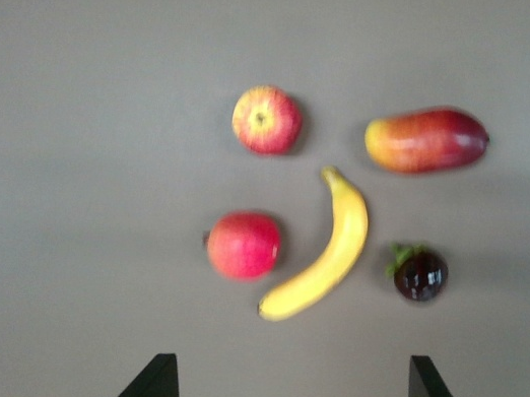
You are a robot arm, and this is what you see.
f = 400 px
Is the small dark purple fruit @ (419, 271)'s center x pixel coordinate greater than the apple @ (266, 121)'s?
Yes

Trimming a strip off just one side edge, which side, left or right, would you crop to cut out the small dark purple fruit @ (419, 271) but keep the banana?
Right

Suppose the image is rotated 180 degrees. Which of the smooth pink-red round fruit @ (244, 241) or the apple would end up nearer the bottom edge?
The apple

